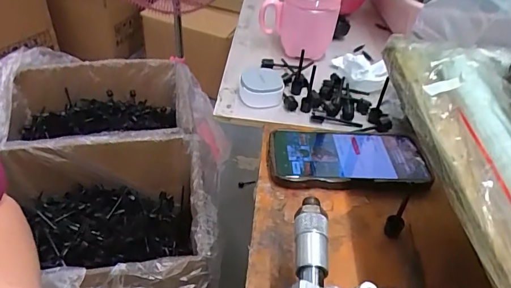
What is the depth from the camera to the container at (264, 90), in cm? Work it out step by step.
Edges: (238, 87), (284, 87)
Physical size parallel to the image plane ≈ 5.8 cm
Apparent size = 284 − 238 = 46 px
Focal length ≈ 390 px
Depth = focal length × physical size / apparent size = 390 × 5.8 / 46 = 49.2 cm
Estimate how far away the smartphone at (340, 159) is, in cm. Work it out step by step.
Edges: (268, 160), (428, 164)
Physical size parallel to the image plane ≈ 17.1 cm
Apparent size = √((428 − 268)² + (164 − 160)²) = 160 px
Depth = focal length × physical size / apparent size = 390 × 17.1 / 160 = 41.7 cm
